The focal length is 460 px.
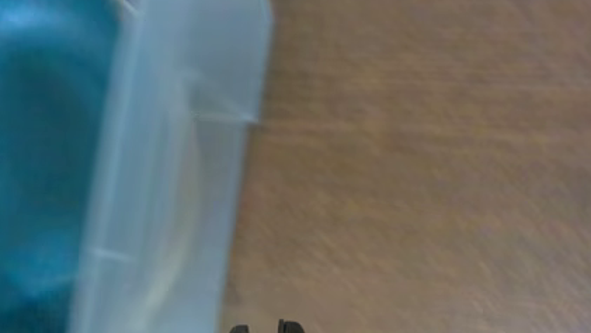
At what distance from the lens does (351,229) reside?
22.3 centimetres

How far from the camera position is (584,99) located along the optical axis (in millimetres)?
215

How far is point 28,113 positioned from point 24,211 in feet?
0.176

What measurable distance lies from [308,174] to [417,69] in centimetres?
7.4

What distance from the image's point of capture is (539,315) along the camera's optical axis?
20.2cm

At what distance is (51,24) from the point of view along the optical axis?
0.223 meters

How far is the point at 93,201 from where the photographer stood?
22.4 centimetres

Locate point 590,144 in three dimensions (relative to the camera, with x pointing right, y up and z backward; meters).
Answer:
(0.128, 0.010, -0.211)

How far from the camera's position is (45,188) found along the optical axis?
0.759 ft

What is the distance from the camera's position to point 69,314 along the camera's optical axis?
0.695 feet

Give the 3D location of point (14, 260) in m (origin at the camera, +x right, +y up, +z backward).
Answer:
(-0.151, -0.051, -0.230)

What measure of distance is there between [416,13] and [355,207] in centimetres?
10.2

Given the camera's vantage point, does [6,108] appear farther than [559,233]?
Yes

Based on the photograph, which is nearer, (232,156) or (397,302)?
(397,302)

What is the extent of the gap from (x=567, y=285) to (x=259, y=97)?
0.546 feet

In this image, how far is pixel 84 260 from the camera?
22.0 cm

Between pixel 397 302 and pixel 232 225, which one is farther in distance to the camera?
pixel 232 225

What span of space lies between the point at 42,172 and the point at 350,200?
0.534 feet

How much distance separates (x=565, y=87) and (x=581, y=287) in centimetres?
8.8

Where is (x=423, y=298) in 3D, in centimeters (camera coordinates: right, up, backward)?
(5.8, -6.0, -21.1)

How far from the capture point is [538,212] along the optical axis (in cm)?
20.9
